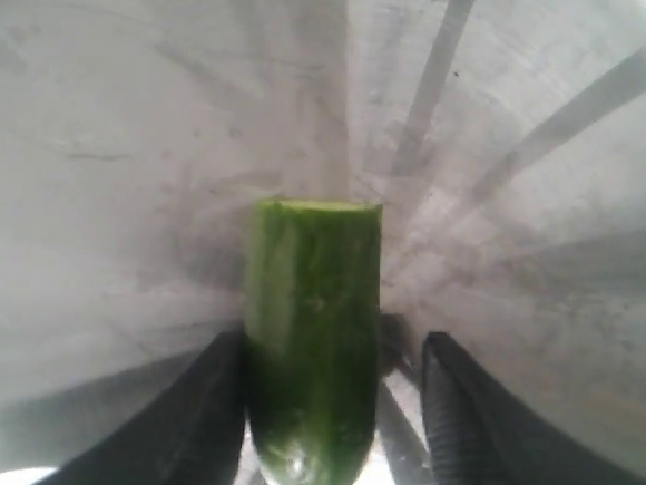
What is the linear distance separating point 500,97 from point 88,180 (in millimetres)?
105

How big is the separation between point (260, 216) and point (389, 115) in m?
0.05

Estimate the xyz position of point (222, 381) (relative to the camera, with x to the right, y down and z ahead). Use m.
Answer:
(-0.020, 0.028, 0.110)

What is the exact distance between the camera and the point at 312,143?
13.6cm

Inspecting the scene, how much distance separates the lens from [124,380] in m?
0.13

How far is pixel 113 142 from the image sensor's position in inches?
5.07

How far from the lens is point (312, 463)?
0.10m

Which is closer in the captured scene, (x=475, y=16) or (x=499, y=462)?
(x=499, y=462)

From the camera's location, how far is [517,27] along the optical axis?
143mm

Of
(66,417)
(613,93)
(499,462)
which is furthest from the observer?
(613,93)

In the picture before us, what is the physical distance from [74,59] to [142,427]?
0.09 metres

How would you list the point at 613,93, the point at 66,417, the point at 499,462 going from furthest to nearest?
the point at 613,93 → the point at 66,417 → the point at 499,462

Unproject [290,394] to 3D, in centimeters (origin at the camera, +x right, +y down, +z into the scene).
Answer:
(-0.6, 2.9, 10.3)

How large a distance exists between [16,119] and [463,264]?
114mm

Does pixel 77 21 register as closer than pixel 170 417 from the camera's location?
No

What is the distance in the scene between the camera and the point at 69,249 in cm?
12.8

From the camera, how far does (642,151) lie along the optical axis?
14.7 cm

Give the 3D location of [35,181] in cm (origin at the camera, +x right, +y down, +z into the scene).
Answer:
(-6.6, -1.4, 12.6)

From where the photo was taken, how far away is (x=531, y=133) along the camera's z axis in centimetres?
14.3

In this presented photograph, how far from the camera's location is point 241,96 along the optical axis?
5.24 inches

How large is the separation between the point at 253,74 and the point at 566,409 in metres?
0.12

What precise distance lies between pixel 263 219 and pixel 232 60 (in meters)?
0.05
